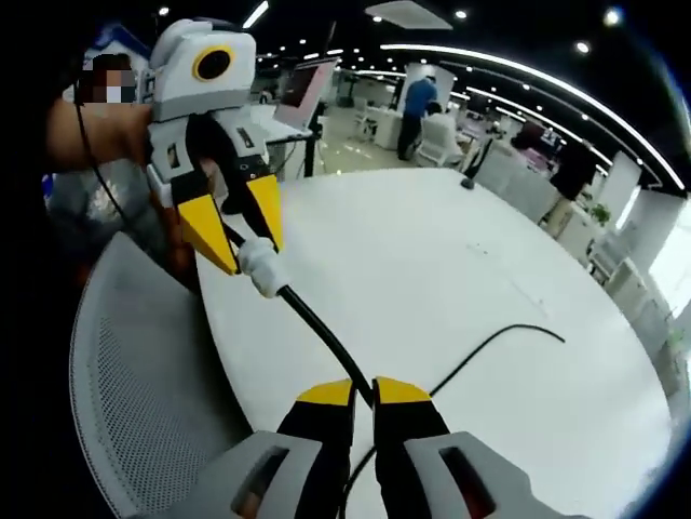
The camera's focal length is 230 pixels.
Where along the depth axis is point (x=503, y=230), counting from the camera? ~651 millimeters
Camera distance of point (x=444, y=223)? ~593 millimeters
What's the camera's distance to point (x=411, y=104)? ~2554 millimeters
Camera-to-point (x=334, y=317) range? ~327 millimeters
Range to point (x=379, y=267)? ~419 millimeters
Point (x=400, y=160) closer than 7000 millimeters to the lens? Answer yes or no. Yes
